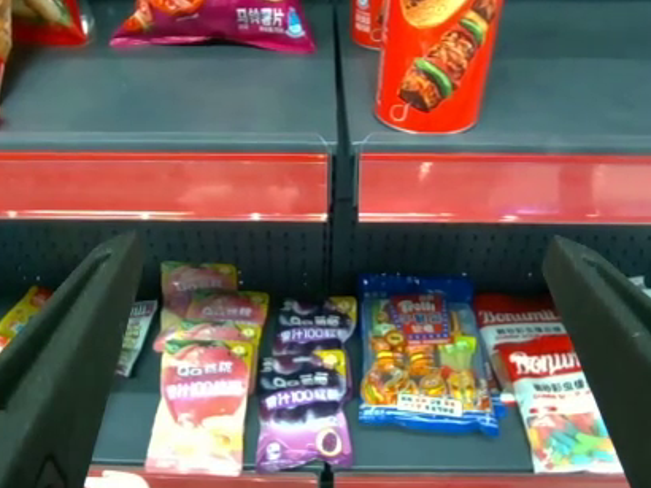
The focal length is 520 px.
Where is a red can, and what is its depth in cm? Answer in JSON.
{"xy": [443, 11], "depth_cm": 26.4}
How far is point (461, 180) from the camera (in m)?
0.294
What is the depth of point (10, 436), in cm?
7.1
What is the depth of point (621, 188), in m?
0.295
